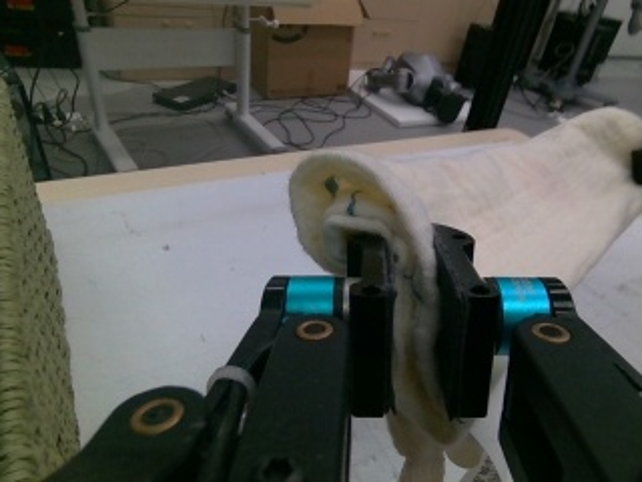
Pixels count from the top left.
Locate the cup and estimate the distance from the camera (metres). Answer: I can't tell, because I don't see any cup.
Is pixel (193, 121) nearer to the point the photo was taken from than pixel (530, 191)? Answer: No
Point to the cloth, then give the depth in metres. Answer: (540, 197), 0.207 metres
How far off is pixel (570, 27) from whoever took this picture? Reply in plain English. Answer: Close to 3.093 metres.
